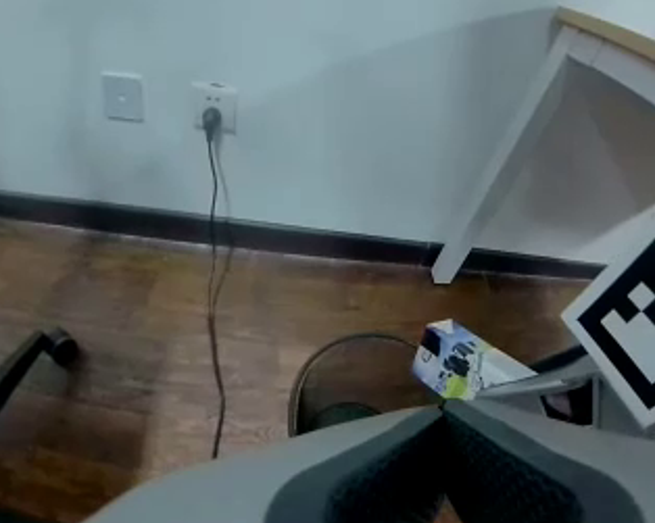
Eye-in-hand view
Of the two, the carton seen at (449, 359) and the bin seen at (347, 378), the one nearest the camera is the carton.
Of the two, the spot at (580, 280) and the spot at (470, 11), the farther is the spot at (580, 280).
The spot at (203, 413) sits 0.581 m from the camera.
Ranking the spot at (484, 65) and the spot at (570, 219) by depth, the farther comes out as the spot at (570, 219).
The z-distance from the camera to the spot at (649, 11) is 0.297 m.
From the lens, the spot at (192, 257) is about 0.804 m away.
